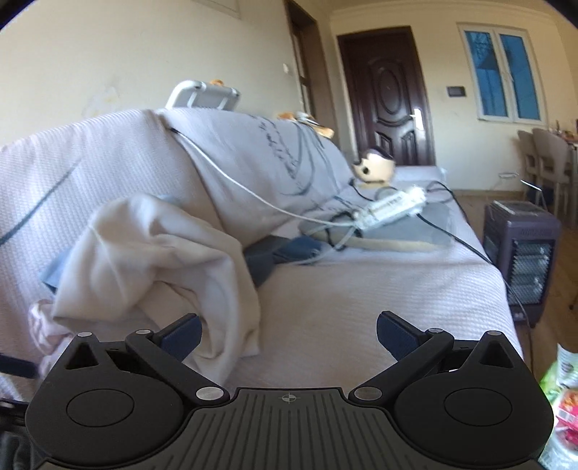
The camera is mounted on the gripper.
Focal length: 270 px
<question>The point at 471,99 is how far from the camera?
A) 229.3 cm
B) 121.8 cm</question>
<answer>A)</answer>
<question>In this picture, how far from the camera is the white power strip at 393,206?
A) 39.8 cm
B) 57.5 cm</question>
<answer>B)</answer>
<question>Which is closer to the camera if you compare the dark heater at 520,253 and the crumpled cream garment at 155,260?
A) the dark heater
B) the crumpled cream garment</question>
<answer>B)</answer>
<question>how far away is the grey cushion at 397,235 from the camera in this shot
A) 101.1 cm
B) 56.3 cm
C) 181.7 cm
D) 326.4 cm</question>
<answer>B)</answer>
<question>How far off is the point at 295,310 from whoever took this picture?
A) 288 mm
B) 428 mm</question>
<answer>B)</answer>
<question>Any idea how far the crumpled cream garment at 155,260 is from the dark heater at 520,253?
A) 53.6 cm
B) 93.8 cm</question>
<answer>B)</answer>
